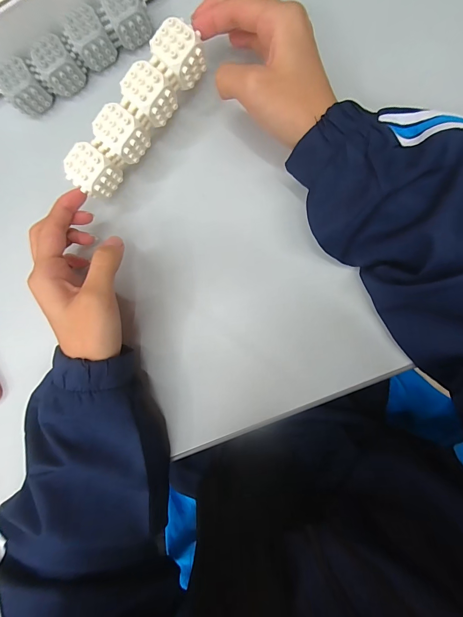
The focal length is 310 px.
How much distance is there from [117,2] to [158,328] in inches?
10.97

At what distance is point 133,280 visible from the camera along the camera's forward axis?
0.967 ft

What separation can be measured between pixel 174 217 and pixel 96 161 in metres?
0.075

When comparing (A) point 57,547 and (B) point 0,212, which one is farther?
(B) point 0,212

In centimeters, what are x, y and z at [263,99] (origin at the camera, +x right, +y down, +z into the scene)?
(2.1, -13.7, 20.3)

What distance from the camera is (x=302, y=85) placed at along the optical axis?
205 mm

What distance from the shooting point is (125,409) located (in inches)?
9.44

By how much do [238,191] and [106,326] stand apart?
0.164m

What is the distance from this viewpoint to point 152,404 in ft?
0.930

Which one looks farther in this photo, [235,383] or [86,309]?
[235,383]

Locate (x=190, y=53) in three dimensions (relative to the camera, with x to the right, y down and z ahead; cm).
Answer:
(-3.0, -19.0, 23.0)

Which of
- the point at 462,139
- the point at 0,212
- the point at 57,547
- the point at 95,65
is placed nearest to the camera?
the point at 462,139

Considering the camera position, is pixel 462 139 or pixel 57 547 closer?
pixel 462 139

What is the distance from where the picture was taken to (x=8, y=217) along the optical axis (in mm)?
348

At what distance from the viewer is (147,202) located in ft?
0.945

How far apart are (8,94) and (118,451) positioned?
1.064 feet

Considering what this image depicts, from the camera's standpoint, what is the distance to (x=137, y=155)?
256mm

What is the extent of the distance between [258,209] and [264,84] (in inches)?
3.82

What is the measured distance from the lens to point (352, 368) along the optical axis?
0.271 m

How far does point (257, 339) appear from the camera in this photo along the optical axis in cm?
28.2

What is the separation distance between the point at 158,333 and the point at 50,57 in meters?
0.255

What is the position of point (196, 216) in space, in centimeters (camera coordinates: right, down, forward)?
(-3.2, -8.3, 28.0)

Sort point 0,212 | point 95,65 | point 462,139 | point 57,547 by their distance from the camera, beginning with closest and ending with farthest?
point 462,139 → point 57,547 → point 95,65 → point 0,212
